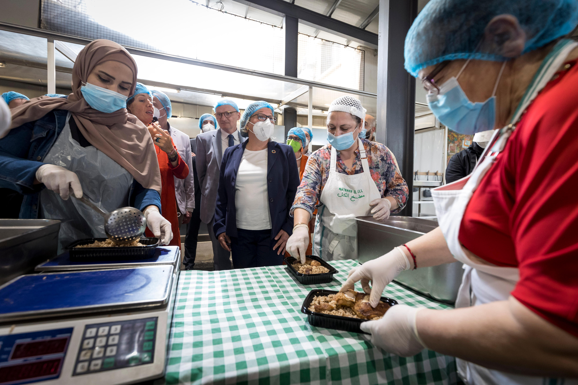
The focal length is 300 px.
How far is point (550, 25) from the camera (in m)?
0.45
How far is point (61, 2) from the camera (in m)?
1.88
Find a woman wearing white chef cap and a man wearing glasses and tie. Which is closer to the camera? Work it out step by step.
Woman wearing white chef cap: at (344, 186), depth ≈ 126.5 cm
Man wearing glasses and tie: at (213, 167), depth ≈ 192.9 cm
Depths: 126.5 < 192.9
Answer: woman wearing white chef cap
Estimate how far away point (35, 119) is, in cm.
94.2
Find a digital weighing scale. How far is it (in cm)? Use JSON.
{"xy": [85, 265], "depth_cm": 72.3}
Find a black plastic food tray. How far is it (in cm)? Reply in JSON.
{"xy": [333, 319], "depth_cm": 61.7}
